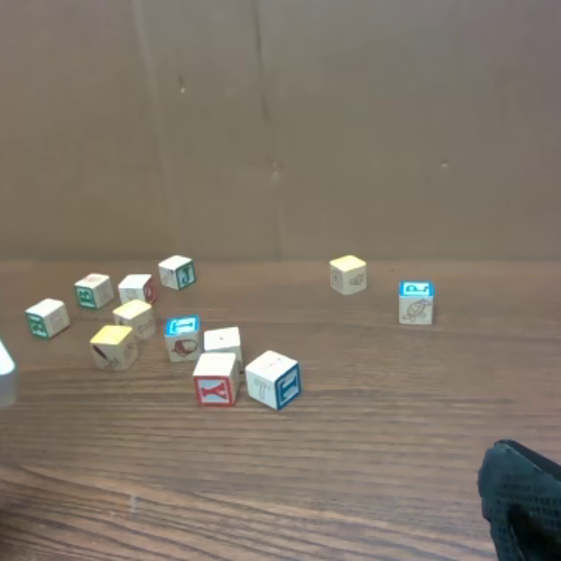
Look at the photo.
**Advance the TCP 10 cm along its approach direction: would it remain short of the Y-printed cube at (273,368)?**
Yes.

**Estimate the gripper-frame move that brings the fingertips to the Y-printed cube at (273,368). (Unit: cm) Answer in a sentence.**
The TCP reaches the Y-printed cube at (273,368) after a tool-frame translation of 2.4 cm to the right, 15.2 cm down and 25.2 cm forward.

